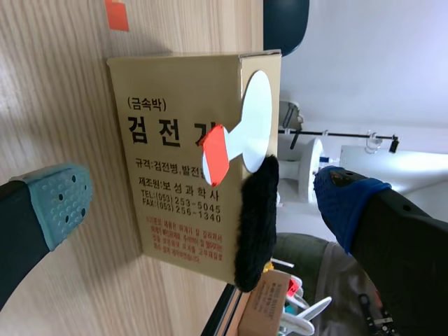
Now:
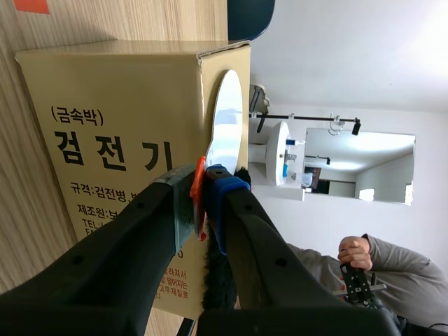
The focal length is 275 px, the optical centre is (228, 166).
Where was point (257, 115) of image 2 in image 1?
[290, 132]
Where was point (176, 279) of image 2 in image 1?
[213, 243]
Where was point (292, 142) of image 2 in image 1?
[326, 159]
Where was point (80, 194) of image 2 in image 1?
[142, 168]
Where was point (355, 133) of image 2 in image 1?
[393, 151]
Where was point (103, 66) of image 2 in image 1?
[169, 65]
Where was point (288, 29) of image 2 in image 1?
[323, 48]
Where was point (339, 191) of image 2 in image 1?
hidden
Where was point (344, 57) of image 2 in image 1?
[380, 73]
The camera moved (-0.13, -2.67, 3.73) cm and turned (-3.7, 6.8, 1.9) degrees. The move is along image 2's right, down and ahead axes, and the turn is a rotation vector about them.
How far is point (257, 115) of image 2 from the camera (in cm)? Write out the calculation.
In image 1: (290, 132)
Lens distortion: small
Corrected for the turn = (290, 132) rotated by (3.7, -6.8, -1.9) degrees = (255, 113)
Disparity in x = 255 − 257 = -2 px, too small to triangulate
Depth ≈ 184.2 cm
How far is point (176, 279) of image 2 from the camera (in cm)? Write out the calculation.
In image 1: (213, 243)
Lens distortion: small
Corrected for the turn = (213, 243) rotated by (3.7, -6.8, -1.9) degrees = (183, 226)
Disparity in y = 226 − 279 = -53 px
Pixels from centre = 226 − 166 = 60 px
Depth = (focal length × move down − pixels from centre × move ahead) ÷ disparity = (275 × (-2.67) − 60 × 3.73) ÷ (-53) = (-734.25 − 223.8) ÷ (-53) = -958.05 ÷ (-53) = 18.1 cm
